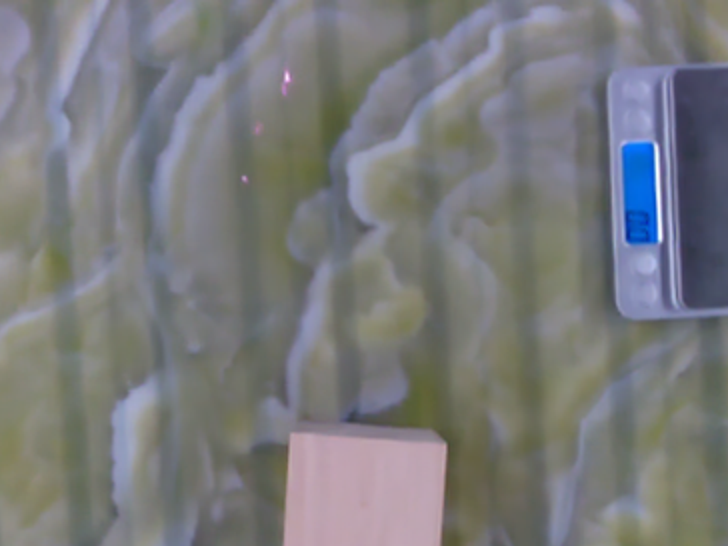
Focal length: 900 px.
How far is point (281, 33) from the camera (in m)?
0.392
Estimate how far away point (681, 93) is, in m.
0.382
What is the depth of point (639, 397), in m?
0.398
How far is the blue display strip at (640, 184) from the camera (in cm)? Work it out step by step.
Physical size ≈ 4.2 cm
Edges: (640, 143), (640, 243)
Size in the image = 243 − 143 = 100 px
Distance from the camera = focal length × physical size / size in the image = 900 × 4.2 / 100 = 37.8 cm
